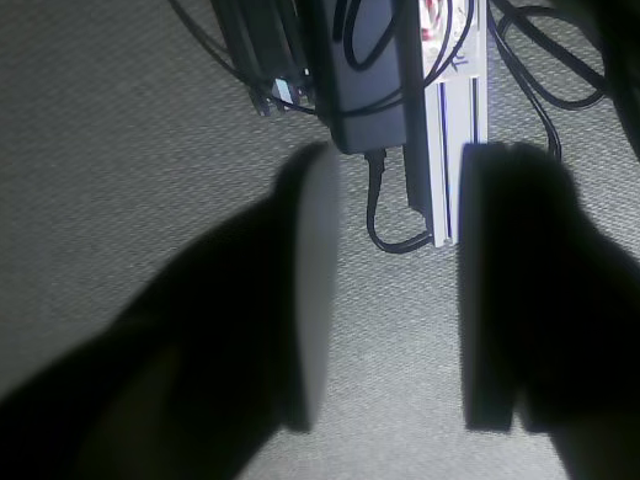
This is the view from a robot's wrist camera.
What's the depth of the spot at (222, 21) in this frame? 23.4 inches or so.
Depth estimate for the spot at (389, 336), please. Roughly 32.5 inches from the viewpoint.
Which is farther from the spot the photo was taken from, the spot at (47, 288) or the spot at (420, 213)? It's the spot at (47, 288).
